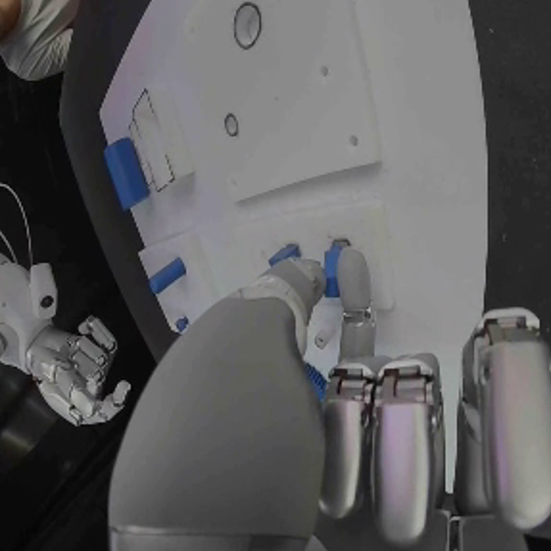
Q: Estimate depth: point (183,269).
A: approximately 25.6 centimetres
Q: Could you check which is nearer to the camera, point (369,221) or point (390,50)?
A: point (390,50)
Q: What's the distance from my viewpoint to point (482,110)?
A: approximately 8.4 centimetres
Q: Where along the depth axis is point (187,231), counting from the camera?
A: approximately 25.2 centimetres
